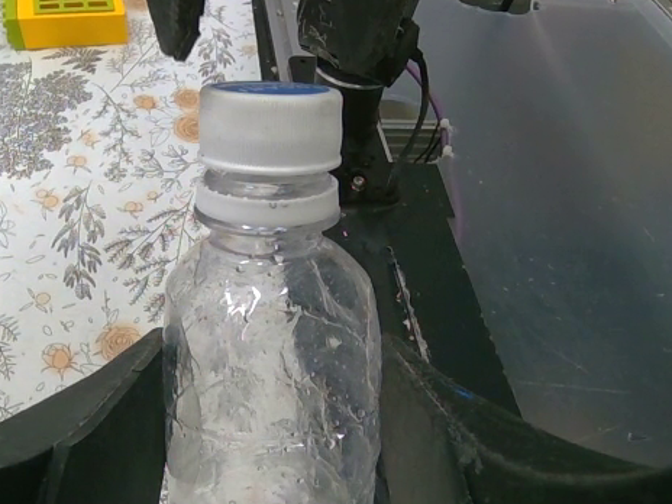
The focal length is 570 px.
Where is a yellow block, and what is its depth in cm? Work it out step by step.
Pixel: (65, 28)
Endpoints: (18, 16), (125, 12)
Apparent size = √((125 - 18)² + (16 - 12)²) = 107 px
True size ≈ 9.6 cm
Depth = focal length · true size / apparent size = 570 · 9.6 / 107 = 51.1 cm
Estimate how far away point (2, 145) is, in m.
0.459
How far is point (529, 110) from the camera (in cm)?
57.9
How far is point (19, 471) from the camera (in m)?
0.063
